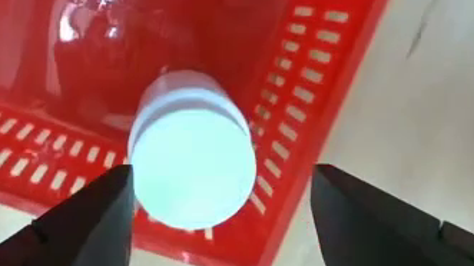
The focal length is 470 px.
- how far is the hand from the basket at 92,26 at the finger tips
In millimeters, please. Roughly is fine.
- About 111 mm
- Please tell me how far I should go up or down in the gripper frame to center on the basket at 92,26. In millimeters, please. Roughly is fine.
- 21 mm up
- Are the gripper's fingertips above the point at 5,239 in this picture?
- Yes
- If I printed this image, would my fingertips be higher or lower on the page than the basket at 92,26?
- Lower
